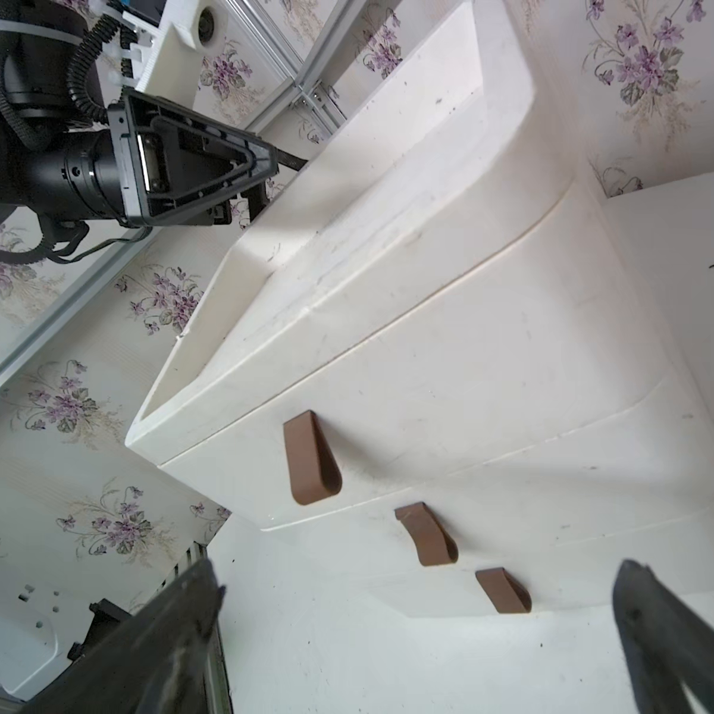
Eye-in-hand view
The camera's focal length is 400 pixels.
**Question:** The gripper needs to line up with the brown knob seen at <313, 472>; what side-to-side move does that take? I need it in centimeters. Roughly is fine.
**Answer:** left: 4 centimeters

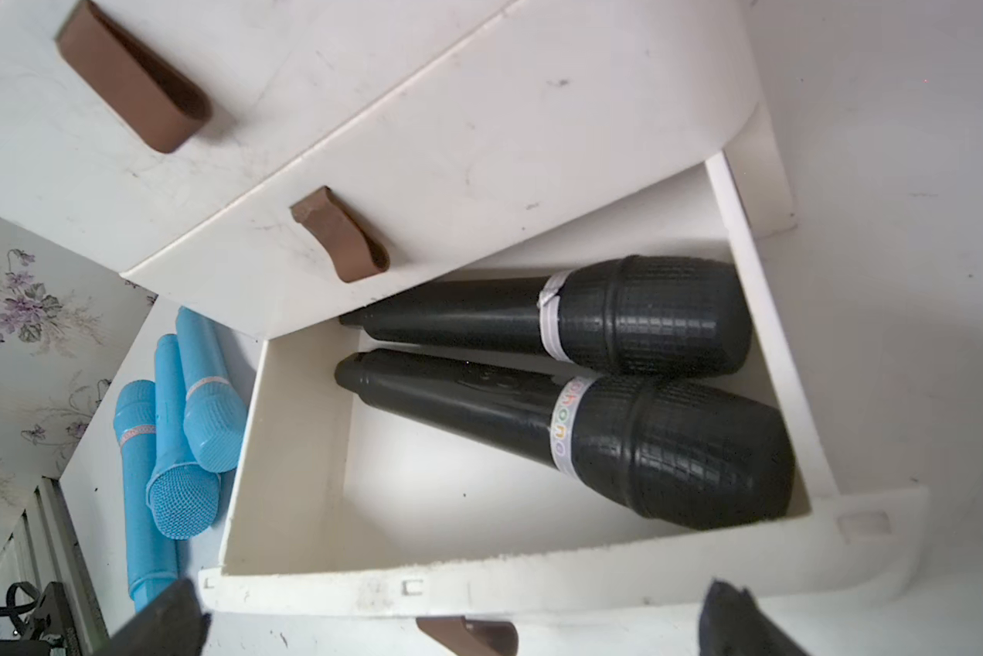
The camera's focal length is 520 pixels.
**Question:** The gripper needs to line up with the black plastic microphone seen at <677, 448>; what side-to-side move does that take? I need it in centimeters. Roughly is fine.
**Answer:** right: 7 centimeters

